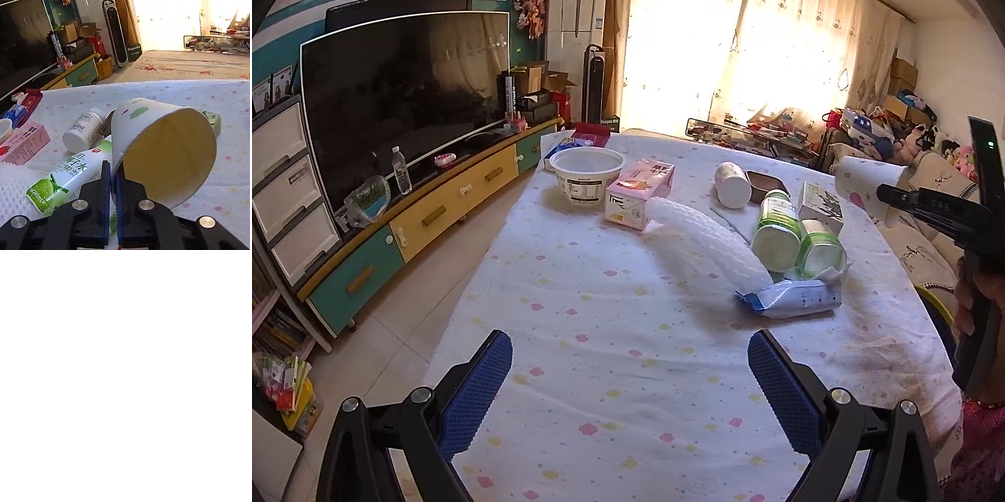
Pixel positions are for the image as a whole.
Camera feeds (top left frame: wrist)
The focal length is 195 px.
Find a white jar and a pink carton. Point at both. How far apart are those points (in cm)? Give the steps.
White jar: at (84, 127), depth ≈ 31.4 cm
Pink carton: at (21, 148), depth ≈ 32.6 cm
Gap in the image plane ≈ 12.7 cm
Depth gap = 32.6 − 31.4 = 1.2 cm
Straight-line distance = √(gap in the image plane² + depth gap²) = √(12.7² + 1.2²) = 12.8 cm
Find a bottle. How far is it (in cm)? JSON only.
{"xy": [66, 174], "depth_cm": 22.4}
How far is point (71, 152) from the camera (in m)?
0.332
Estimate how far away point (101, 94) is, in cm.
44.6
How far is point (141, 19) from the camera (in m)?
2.588
